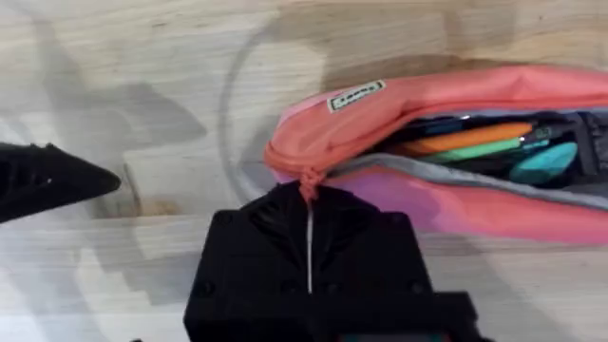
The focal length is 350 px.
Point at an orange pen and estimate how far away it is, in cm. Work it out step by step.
Location: (465, 138)
Edge pixels: (406, 150), (531, 125)
Apparent span = √((531 − 406)² + (150 − 125)²) = 127 px
Physical span ≈ 7.5 cm
Depth = focal length × physical span / apparent span = 350 × 7.5 / 127 = 20.7 cm
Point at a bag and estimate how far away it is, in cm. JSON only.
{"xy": [380, 114], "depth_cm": 17.4}
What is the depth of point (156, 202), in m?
0.282
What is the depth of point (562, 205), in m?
0.196
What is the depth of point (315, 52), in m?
0.246
